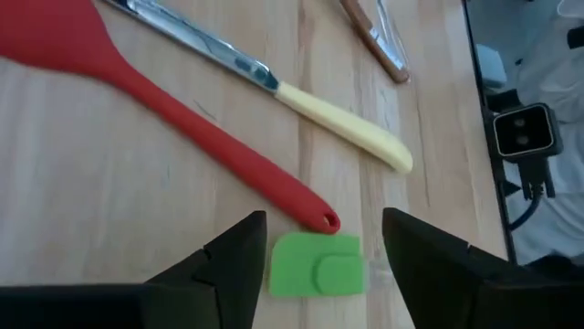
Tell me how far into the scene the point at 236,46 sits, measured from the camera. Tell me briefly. Estimated at 159 millimeters.
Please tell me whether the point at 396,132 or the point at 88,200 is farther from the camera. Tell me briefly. That would be the point at 396,132.
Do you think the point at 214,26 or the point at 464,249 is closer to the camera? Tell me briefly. The point at 464,249 is in front.
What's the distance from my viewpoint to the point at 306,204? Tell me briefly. 145 millimeters from the camera.
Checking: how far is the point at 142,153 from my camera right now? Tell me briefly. It's 120 millimeters away.
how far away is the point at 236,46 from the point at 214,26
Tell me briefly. approx 15 millimeters
